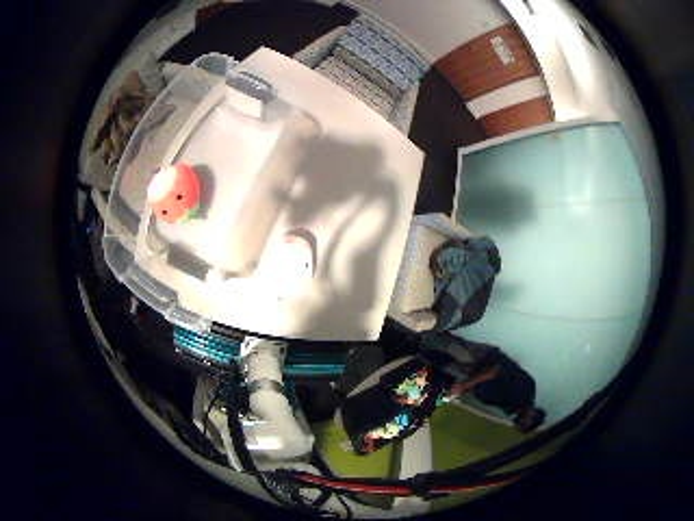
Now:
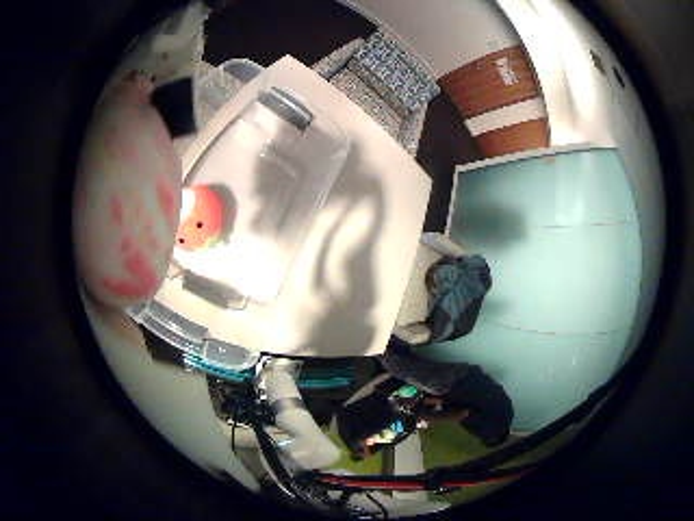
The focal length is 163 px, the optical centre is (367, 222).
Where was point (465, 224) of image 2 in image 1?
[471, 206]
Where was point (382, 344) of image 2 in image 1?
[375, 329]
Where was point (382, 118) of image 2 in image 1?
[372, 99]
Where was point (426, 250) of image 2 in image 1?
[428, 233]
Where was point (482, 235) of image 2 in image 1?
[489, 217]
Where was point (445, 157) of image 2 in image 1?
[446, 140]
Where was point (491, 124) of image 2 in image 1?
[493, 105]
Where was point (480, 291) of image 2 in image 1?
[489, 275]
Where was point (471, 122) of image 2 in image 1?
[473, 105]
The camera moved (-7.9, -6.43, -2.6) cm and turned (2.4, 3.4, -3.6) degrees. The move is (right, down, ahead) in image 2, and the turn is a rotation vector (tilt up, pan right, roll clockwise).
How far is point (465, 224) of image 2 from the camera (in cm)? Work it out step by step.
Same point in image 1: (471, 206)
Lens distortion: too large to triangulate
Depth by eye ~ 220.9 cm
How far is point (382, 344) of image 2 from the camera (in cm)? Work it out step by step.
Same point in image 1: (375, 329)
Lens distortion: too large to triangulate
Depth by eye ~ 54.9 cm
